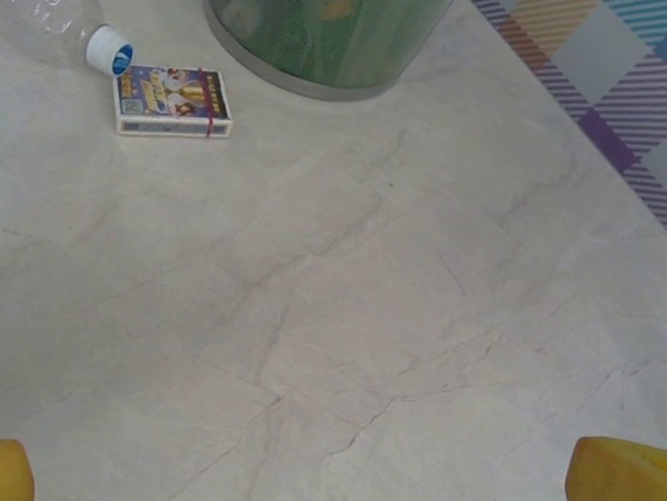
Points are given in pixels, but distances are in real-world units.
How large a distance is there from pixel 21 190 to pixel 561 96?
2.162ft

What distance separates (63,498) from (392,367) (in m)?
0.219

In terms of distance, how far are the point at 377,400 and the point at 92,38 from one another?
1.064 ft

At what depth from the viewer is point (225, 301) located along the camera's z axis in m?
0.356

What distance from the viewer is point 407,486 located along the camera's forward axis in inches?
13.24

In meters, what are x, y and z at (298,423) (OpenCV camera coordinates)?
(-0.022, 0.108, 0.331)

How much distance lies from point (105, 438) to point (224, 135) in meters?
0.247

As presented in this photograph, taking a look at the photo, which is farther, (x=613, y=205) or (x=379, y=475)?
(x=613, y=205)

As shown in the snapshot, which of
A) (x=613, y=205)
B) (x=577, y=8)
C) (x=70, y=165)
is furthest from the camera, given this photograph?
(x=577, y=8)

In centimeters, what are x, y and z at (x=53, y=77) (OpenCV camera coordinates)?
(-21.7, -13.5, 40.2)

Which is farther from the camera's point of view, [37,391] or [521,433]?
[521,433]

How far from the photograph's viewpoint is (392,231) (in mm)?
445

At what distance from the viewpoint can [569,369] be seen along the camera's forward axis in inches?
17.25

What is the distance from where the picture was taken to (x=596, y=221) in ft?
1.822

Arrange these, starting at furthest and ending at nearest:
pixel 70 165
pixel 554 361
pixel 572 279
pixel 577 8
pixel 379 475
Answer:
pixel 577 8 → pixel 572 279 → pixel 554 361 → pixel 70 165 → pixel 379 475

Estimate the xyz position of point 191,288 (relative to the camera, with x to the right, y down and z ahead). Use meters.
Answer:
(-0.095, 0.026, 0.352)

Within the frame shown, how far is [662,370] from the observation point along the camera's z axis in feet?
1.565

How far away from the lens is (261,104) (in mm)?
468

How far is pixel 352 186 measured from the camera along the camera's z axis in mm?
456

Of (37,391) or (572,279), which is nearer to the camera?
(37,391)

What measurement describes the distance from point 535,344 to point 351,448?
18.9 cm

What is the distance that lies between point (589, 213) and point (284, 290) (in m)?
0.350

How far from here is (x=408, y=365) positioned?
38.4 cm
